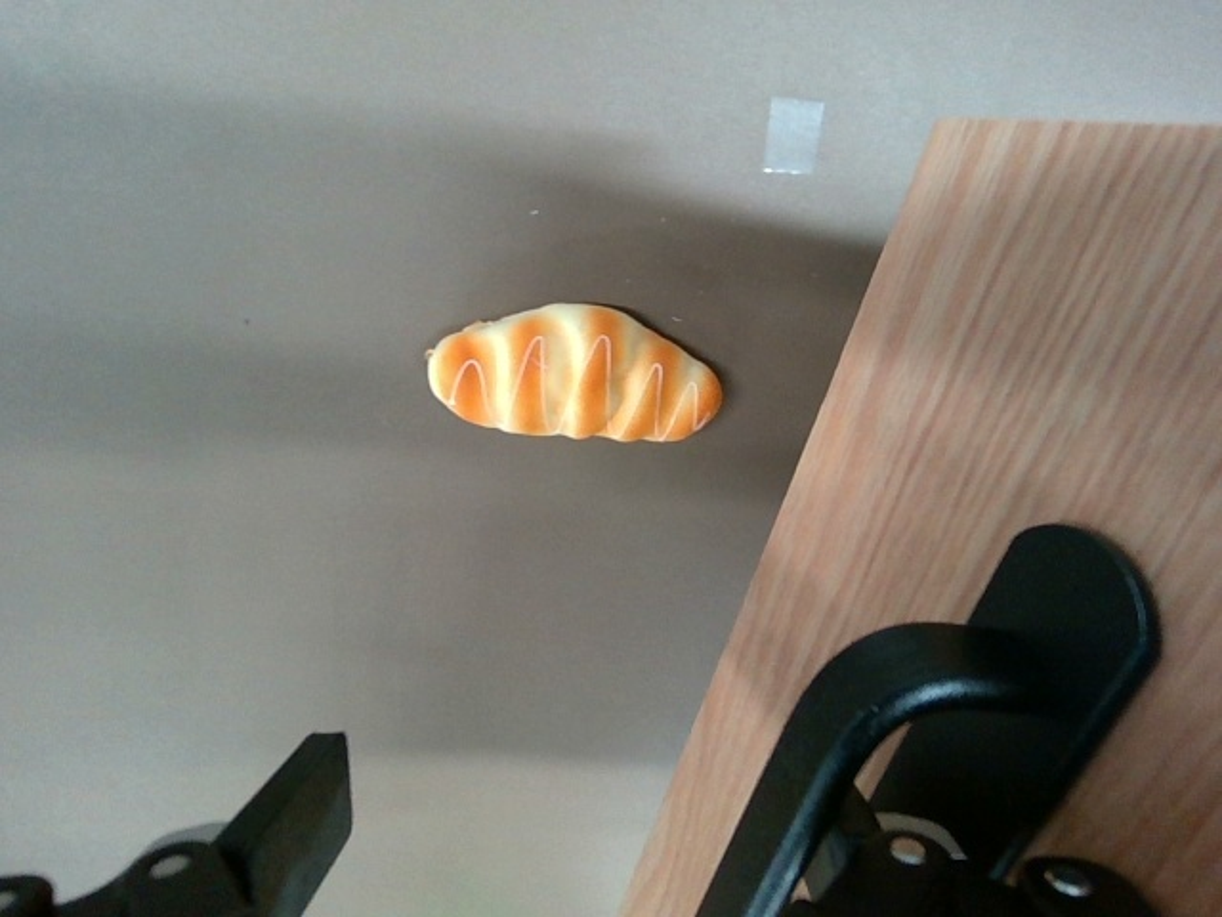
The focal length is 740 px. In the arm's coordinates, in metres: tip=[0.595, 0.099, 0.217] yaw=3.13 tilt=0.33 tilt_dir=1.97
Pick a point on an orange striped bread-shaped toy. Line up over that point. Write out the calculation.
Orange striped bread-shaped toy: at (573, 373)
Going straight down, the gripper lands at: (528, 403)
Offset right in the image ~ 0.020 m
Offset up in the image ~ 0.013 m
Image right, in the arm's axes = (cos(yaw), sin(yaw)) = (cos(3.13), sin(3.13)) = (-1.000, 0.012)
Image up, in the arm's axes = (-sin(yaw), cos(yaw)) = (-0.012, -1.000)
Move = offset right * image right + offset up * image up = 0.020 * (-1.000, 0.012) + 0.013 * (-0.012, -1.000) = (-0.020, -0.013) m
Target = tip + move = (0.595, 0.099) + (-0.020, -0.013) = (0.575, 0.086) m
Distance to move = sqrt((-0.020)**2 + (-0.013)**2) = 0.024 m
Already lined up (within 0.02 m)? 0.024 >= 0.02, so no
